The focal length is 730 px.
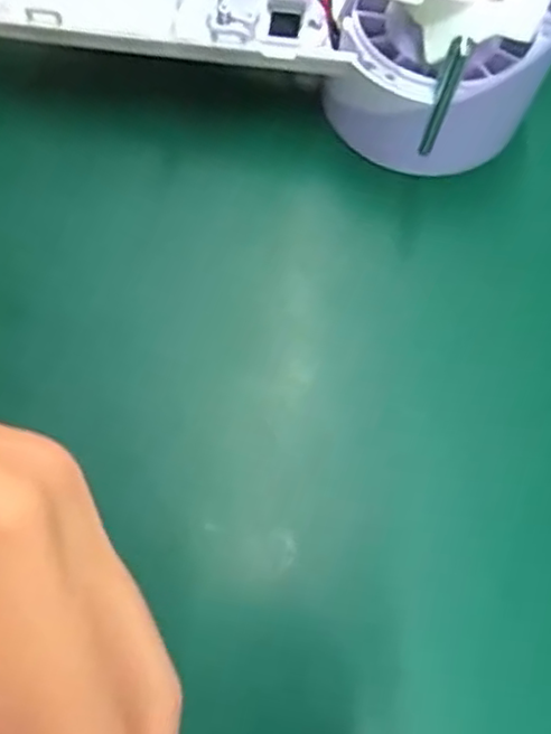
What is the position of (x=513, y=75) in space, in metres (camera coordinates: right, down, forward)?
(0.061, -0.075, 0.193)

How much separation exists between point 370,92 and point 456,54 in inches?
1.02

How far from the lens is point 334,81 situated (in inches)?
8.31

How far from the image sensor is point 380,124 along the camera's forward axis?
0.687ft

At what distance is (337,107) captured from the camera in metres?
0.215

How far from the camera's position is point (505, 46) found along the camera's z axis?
203mm

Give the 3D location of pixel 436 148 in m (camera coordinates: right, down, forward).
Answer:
(0.046, -0.063, 0.214)

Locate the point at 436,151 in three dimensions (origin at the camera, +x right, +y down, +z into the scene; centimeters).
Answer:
(4.7, -6.3, 21.6)

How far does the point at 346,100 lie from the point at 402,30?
0.075 ft

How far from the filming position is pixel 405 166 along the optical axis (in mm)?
222

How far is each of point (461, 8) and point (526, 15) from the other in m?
0.024

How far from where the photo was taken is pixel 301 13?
21.9 cm

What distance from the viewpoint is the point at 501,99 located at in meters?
0.201

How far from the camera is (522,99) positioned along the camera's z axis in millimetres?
207

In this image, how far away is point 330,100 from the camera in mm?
216

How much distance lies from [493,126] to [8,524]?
17.3cm
